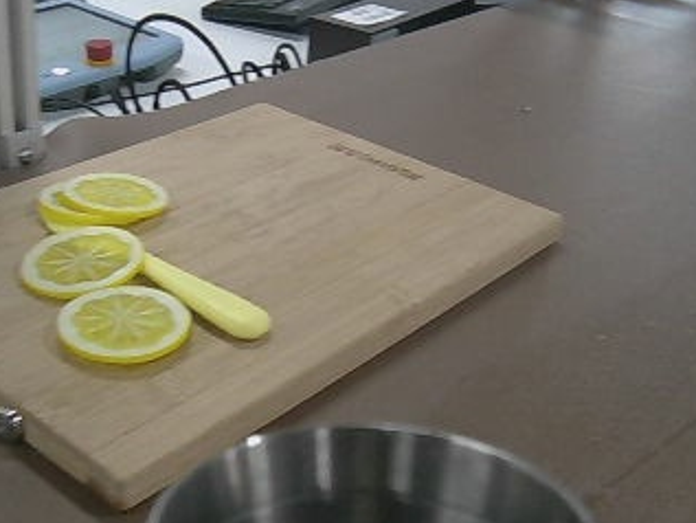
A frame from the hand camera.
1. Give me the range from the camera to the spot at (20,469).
38.8 cm
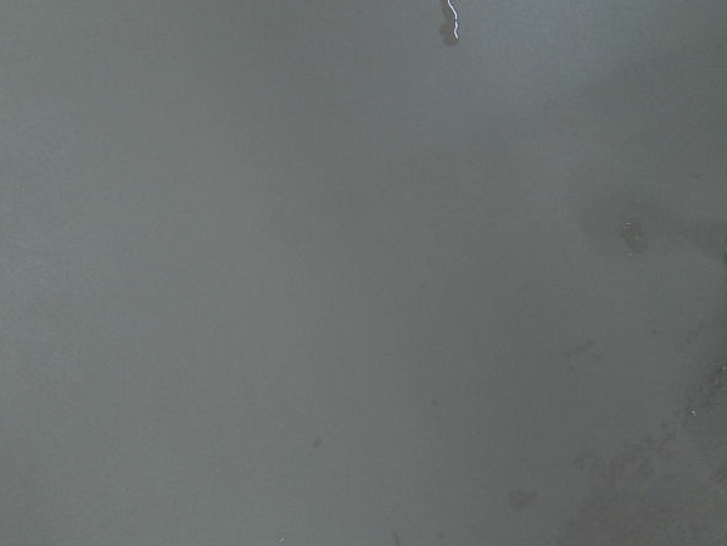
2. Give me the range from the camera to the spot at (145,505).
38.0 cm
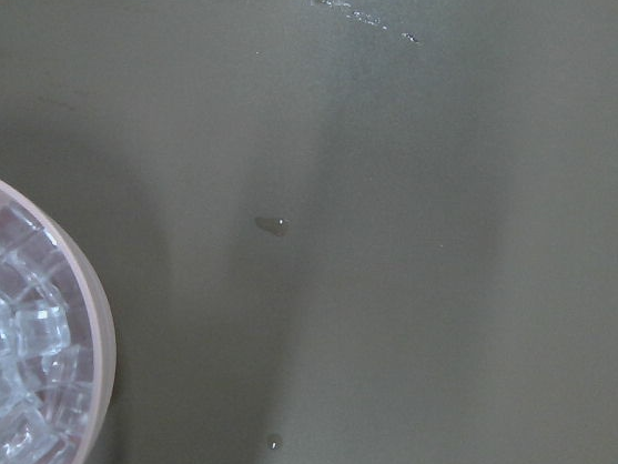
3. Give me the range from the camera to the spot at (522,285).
32.7 cm
